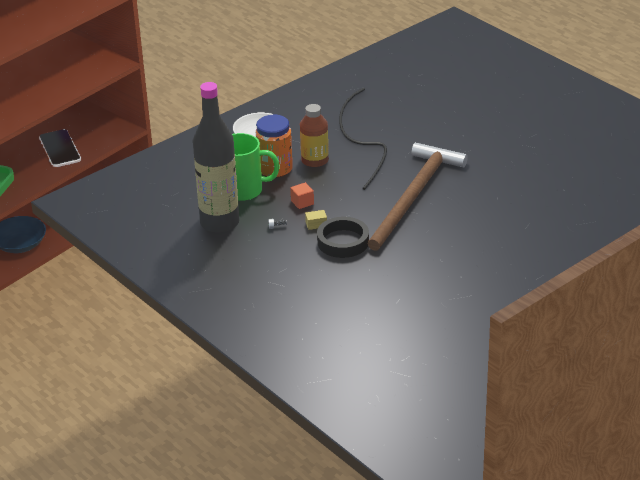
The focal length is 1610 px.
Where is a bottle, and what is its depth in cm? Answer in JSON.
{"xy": [215, 166], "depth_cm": 296.7}
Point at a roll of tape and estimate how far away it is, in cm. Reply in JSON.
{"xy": [342, 248], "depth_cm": 296.9}
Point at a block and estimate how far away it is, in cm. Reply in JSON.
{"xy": [315, 219], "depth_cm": 304.5}
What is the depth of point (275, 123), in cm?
315.4
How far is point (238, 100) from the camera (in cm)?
469.0
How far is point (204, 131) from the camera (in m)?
2.941
